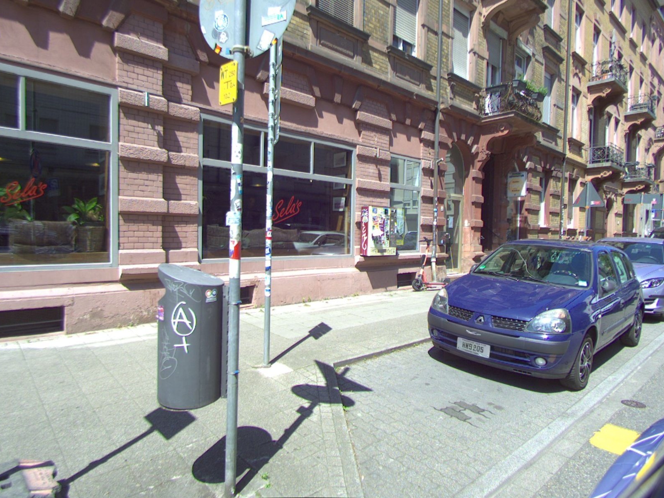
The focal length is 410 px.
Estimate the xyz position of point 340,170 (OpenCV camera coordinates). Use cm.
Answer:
(17, -161, 877)

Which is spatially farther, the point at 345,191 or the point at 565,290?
the point at 345,191

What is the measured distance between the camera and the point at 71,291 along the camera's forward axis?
4984mm

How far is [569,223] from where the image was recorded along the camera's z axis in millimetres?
18444

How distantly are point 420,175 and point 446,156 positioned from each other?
2880 mm

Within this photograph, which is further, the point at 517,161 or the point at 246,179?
the point at 517,161

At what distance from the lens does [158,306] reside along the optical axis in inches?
225

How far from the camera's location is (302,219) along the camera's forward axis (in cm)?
1118

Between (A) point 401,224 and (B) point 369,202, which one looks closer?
(B) point 369,202

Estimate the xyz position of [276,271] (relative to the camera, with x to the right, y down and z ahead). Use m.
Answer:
(-1.01, 0.39, 7.37)

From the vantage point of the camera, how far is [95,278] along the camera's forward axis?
16.8 ft

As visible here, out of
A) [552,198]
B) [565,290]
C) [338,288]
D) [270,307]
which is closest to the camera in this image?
[565,290]

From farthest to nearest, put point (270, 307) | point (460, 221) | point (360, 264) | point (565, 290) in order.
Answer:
point (460, 221), point (360, 264), point (270, 307), point (565, 290)

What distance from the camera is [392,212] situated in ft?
31.4

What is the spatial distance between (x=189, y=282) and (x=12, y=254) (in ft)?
7.31

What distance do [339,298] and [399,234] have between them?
2.56 m

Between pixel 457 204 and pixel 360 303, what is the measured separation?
227 inches

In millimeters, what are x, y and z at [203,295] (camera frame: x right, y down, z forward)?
(-2062, 726, 6544)

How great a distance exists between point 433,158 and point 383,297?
3.96m

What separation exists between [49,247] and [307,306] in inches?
160

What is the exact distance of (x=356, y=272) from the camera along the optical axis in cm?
873

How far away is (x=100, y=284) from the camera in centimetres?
524

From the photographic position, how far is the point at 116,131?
211 inches
